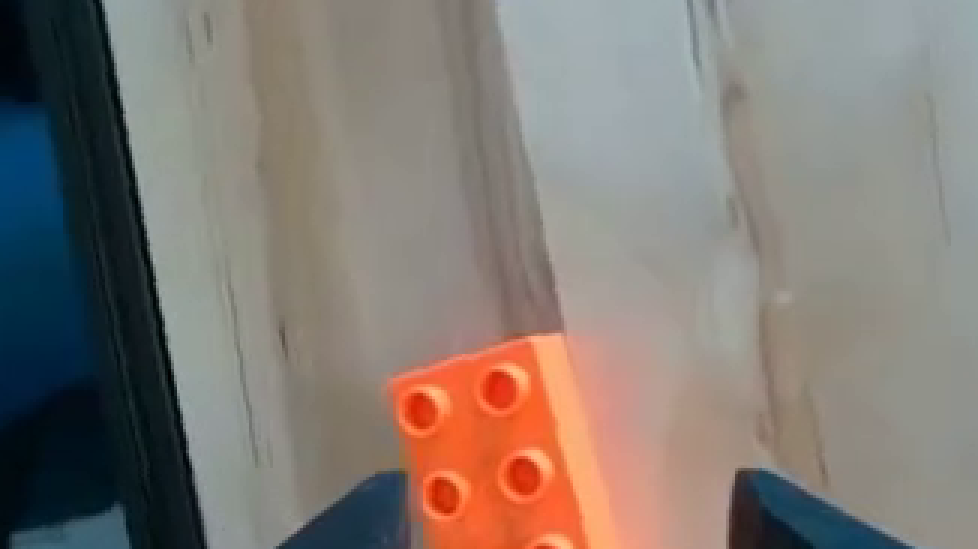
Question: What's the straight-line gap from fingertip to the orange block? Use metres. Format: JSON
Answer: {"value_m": 0.07}

